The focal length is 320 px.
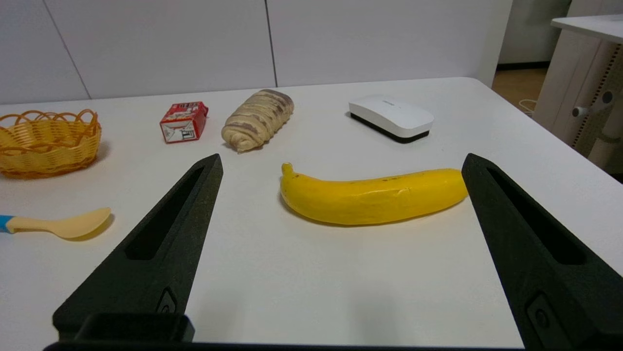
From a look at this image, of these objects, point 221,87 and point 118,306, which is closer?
point 118,306

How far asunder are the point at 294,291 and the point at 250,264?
0.156 feet

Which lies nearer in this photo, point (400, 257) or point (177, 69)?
point (400, 257)

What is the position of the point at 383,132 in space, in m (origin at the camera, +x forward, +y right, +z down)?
(0.451, 0.099, -0.064)

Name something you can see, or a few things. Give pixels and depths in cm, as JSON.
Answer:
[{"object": "banana", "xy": [372, 195], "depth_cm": 27.9}]

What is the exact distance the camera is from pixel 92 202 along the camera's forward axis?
14.10 inches

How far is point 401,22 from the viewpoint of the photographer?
0.59 m

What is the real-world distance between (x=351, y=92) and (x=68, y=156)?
45.4cm

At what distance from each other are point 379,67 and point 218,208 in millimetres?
462

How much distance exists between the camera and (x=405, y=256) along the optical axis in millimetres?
262

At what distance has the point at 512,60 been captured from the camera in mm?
2868

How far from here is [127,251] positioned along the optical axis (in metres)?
0.07

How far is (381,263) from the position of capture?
25.6 centimetres

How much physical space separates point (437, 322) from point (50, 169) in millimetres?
478

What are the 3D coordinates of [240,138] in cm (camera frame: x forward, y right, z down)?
(41.2, -9.6, -5.1)

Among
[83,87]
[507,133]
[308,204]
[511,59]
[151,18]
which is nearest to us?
[308,204]

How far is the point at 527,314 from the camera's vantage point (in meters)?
0.08

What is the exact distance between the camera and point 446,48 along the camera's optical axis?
61.4 centimetres
